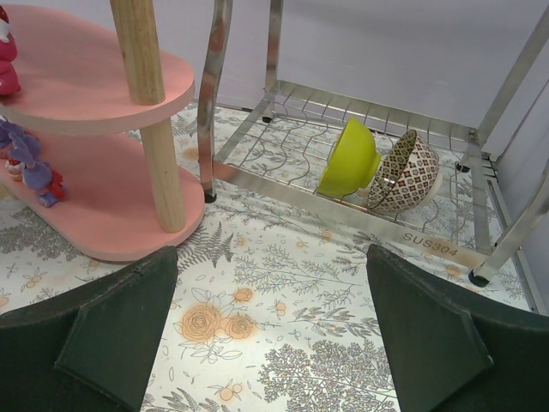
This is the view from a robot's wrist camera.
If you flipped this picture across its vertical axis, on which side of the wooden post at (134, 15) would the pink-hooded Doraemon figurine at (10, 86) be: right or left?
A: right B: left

A: right

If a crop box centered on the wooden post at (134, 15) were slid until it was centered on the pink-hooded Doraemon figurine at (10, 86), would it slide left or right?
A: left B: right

A: left

